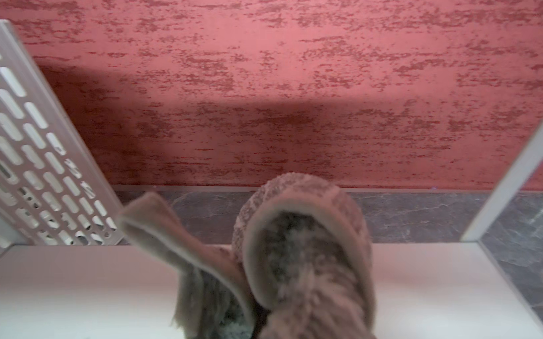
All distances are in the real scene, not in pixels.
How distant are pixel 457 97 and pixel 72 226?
563 mm

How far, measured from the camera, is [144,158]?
17.92 inches

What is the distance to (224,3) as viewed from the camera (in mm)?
292

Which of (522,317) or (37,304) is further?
(37,304)

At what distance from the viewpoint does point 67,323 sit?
11.2cm

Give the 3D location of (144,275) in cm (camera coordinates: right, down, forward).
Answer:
(-7.0, 5.5, 12.9)

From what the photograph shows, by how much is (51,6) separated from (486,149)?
0.70 meters

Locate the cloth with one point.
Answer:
(297, 267)

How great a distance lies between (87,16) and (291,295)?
42.6 centimetres

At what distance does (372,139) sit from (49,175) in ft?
1.46

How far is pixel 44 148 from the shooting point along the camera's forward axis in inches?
10.06

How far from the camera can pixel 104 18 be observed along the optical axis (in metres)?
0.32

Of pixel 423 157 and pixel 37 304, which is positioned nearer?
pixel 37 304

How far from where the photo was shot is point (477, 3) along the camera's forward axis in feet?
0.86

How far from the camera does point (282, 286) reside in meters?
0.07

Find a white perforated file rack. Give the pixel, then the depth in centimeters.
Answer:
(21,148), 23.8 centimeters

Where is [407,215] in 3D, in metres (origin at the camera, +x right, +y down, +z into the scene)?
(0.231, 0.072, 0.365)

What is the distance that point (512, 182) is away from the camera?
105 millimetres

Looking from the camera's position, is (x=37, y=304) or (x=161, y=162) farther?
(x=161, y=162)
